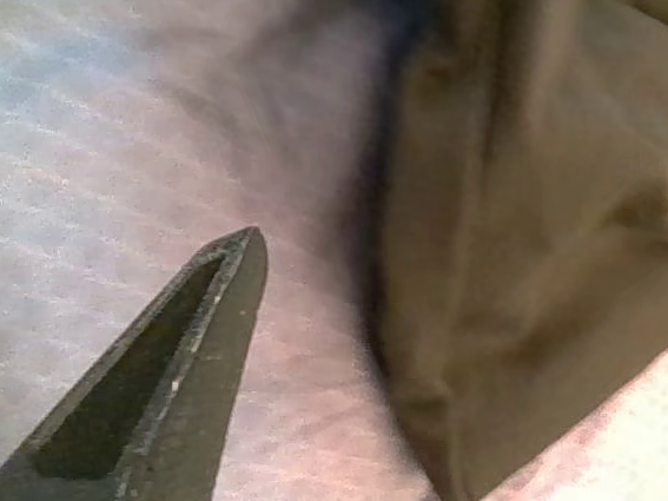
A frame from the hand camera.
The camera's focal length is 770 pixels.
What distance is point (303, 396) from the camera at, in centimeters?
Point (303, 396) sits about 19.1 cm away.
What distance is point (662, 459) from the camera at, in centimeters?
Point (662, 459) sits about 28.0 cm away.
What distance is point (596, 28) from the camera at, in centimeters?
Point (596, 28) sits about 19.6 cm away.
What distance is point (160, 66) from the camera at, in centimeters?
Point (160, 66) sits about 16.4 cm away.
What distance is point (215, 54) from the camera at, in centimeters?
Point (215, 54) sits about 16.9 cm away.
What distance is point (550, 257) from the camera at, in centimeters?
Point (550, 257) sits about 19.8 cm away.
